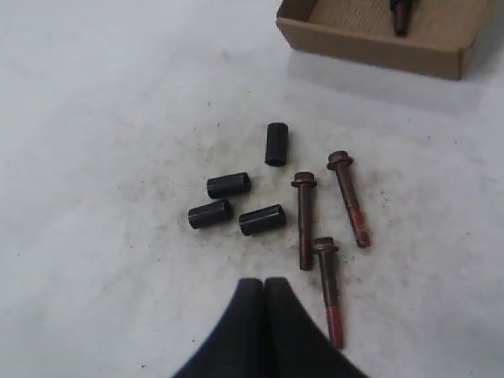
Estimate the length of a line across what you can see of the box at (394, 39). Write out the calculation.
Physical size ≈ 15.3 cm
Opposite edges: (286, 39), (474, 39)
Size in the image = 474 - 286 = 188 px
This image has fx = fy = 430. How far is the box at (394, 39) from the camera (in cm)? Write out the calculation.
Depth = focal length × physical size / size in the image = 430 × 15.3 / 188 = 35.0 cm
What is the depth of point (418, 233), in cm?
29.7
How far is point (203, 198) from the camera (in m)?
0.373
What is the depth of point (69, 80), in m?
0.494
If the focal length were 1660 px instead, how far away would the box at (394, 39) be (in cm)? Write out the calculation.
Depth = focal length × physical size / size in the image = 1660 × 15.3 / 188 = 135.1 cm
